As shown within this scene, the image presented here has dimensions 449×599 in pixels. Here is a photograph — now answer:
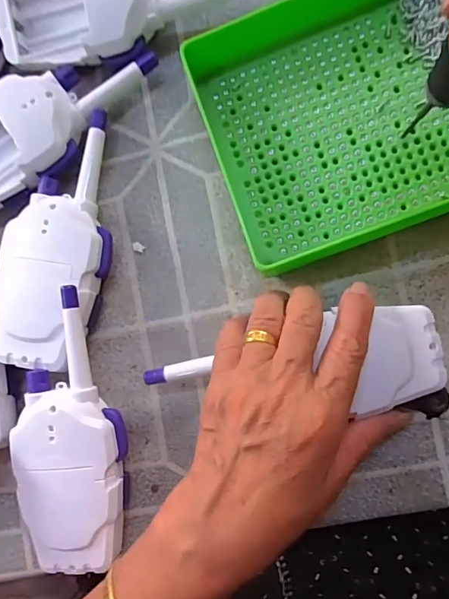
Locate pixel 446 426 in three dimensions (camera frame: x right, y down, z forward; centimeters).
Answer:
(13.1, 7.5, 25.3)

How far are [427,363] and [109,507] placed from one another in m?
0.195

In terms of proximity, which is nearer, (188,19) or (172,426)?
(172,426)

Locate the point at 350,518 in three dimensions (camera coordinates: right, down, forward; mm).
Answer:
(76, 132, 255)

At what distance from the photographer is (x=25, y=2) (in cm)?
31.3

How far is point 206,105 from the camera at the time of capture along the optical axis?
296 mm

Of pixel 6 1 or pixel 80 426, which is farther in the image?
pixel 6 1

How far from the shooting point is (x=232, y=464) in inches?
7.99

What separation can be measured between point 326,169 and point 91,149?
0.147 metres

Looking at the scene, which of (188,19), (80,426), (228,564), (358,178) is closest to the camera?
(228,564)

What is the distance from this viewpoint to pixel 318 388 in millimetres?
209

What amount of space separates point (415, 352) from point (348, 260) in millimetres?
75

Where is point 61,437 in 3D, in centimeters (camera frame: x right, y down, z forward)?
(-9.2, 7.9, 24.8)

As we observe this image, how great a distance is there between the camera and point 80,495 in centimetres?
24.6

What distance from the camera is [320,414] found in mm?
199

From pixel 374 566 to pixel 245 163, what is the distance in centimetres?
26.2

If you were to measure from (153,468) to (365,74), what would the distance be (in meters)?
0.277

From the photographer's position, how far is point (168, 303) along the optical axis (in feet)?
0.961

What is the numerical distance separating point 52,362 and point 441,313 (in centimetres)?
23.7

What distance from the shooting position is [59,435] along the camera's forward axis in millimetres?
248

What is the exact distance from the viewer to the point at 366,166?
0.276 metres

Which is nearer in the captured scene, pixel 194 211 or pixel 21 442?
pixel 21 442

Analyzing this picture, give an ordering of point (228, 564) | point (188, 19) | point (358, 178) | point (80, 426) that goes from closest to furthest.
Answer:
point (228, 564), point (80, 426), point (358, 178), point (188, 19)
